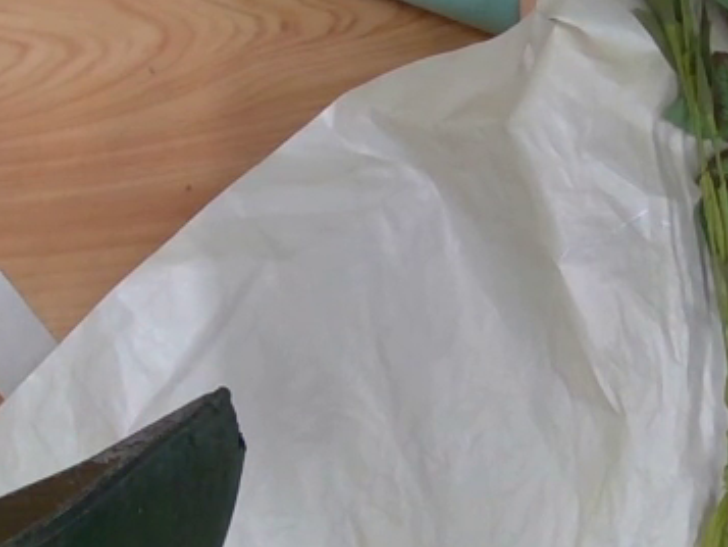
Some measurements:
Along the viewing direction, how far away is point (339, 58)?
Answer:
That's 348 millimetres.
How far away from the viewer does point (667, 527) sit?
Answer:
326 millimetres, roughly.
If you measured straight from point (667, 527) to point (608, 417) with a ruler, what would you get?
Answer:
roughly 51 millimetres
Judge whether point (476, 419) lies more than 500 millimetres away from the camera.
Answer:
Nope
How long would a straight line from point (482, 133) to point (610, 321) be?
Answer:
Just about 87 millimetres.
